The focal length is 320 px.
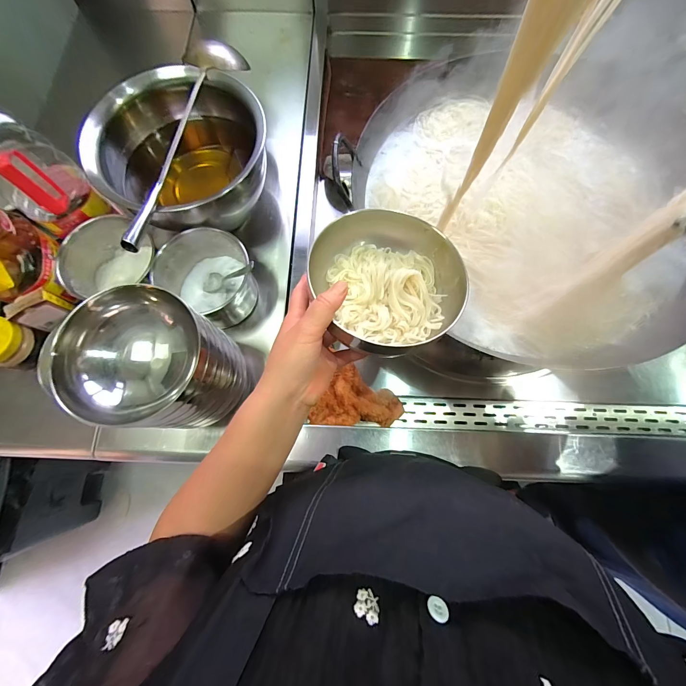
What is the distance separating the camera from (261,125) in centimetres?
51.8

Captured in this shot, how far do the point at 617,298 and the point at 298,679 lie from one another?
0.548 meters

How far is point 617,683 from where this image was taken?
0.515 feet

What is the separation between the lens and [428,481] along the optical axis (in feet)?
0.980

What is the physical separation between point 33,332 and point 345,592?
1.943 ft

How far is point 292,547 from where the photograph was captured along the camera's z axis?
0.222m

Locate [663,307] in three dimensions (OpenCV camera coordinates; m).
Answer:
(0.447, -0.050, 0.450)

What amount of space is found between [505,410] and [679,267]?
327 millimetres

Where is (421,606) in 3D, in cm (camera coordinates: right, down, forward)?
(4.4, 14.8, 18.1)

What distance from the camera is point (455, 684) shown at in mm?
151

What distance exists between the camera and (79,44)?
2.575 feet

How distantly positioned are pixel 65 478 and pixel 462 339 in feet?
3.961

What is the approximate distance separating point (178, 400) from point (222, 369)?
0.079m

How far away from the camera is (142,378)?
35.2cm

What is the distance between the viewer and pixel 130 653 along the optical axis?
184 mm

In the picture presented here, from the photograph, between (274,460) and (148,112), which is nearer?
(274,460)

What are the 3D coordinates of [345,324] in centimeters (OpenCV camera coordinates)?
(0.3, -1.9, 33.3)

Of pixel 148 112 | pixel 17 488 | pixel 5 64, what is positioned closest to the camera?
pixel 148 112

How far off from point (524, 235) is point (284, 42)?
0.757 metres

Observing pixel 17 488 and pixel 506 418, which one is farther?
pixel 17 488

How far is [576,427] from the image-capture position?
0.594 m

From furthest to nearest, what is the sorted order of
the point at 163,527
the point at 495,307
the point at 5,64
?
the point at 5,64 → the point at 495,307 → the point at 163,527

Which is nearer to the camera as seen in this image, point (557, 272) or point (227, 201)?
point (557, 272)
